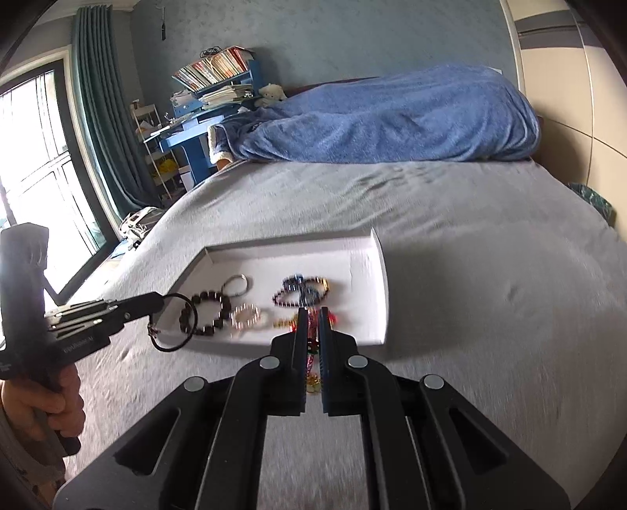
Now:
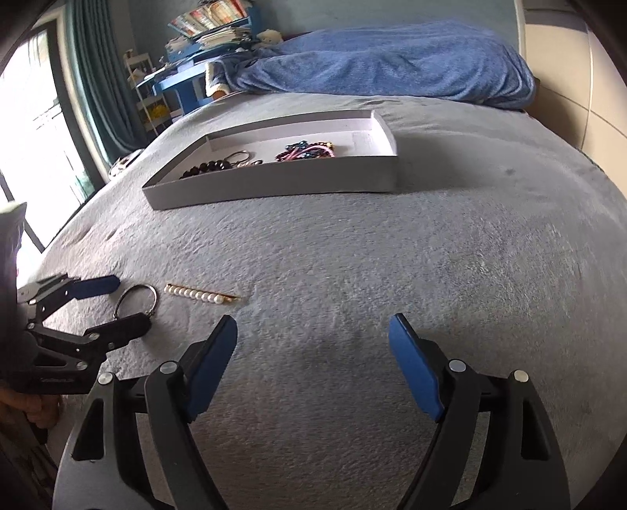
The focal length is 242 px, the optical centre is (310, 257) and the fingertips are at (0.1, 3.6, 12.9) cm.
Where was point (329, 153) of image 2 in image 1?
[325, 300]
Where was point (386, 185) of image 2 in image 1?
[376, 356]
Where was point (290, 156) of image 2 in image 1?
[286, 298]
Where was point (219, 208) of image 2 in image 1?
[221, 364]
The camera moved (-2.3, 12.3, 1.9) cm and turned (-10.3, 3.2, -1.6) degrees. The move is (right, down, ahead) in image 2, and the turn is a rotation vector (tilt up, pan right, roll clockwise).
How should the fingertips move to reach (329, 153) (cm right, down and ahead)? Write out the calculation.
Same point in image 1: (325, 300)
Lens distortion: too large to triangulate
Depth by eye: about 27.5 cm
Right of the camera: about 2.3 cm
Down from the camera: about -12.7 cm
Offset = (right, down, depth) - fingertips = (2.3, -12.7, 27.5) - (0.1, 3.6, 12.9) = (2.2, -16.3, 14.6) cm
Is that point where the fingertips would close? no
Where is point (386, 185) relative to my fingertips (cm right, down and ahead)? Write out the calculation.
Same point in image 1: (376, 356)
Lens distortion: too large to triangulate
Depth by eye: about 20.6 cm
Right of the camera: about 6.9 cm
Down from the camera: about -6.5 cm
Offset = (right, down, depth) - fingertips = (6.9, -6.5, 20.6) - (0.1, 3.6, 12.9) = (6.8, -10.1, 7.7) cm
Is that point where the fingertips would close? no
